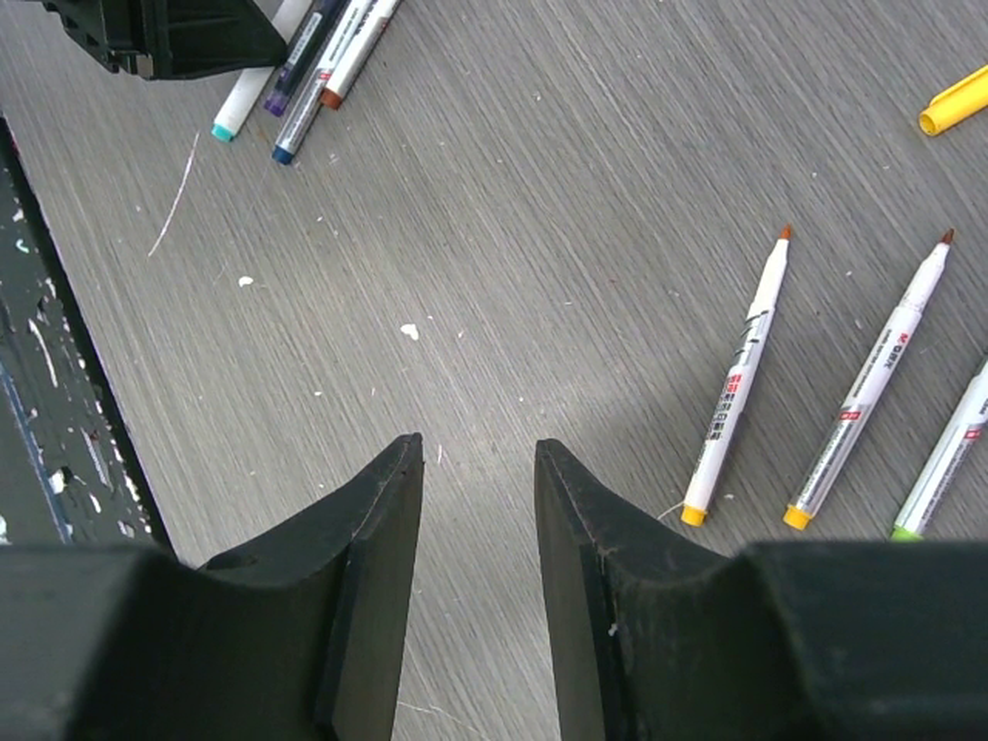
Query: Looking at the image, how far left or right of the fingertips is the pen at [897, 332]? I need it in m. Roughly is fine.
Result: 0.17 m to the right.
Query: Side offset from my fingertips to the yellow cap at [695, 516]? I need it in m. Roughly is fine.
Result: 0.09 m to the right.
Query: Tell me how much farther the gripper must advance to line up with the pen at [897, 332]. I need it in m. Roughly is fine.
Result: Around 0.09 m.
Query: How far ahead, along the approach direction, is the yellow cap at [695, 516] from the gripper fingers? I need it in m. Roughly is fine.
Result: Around 0.04 m.
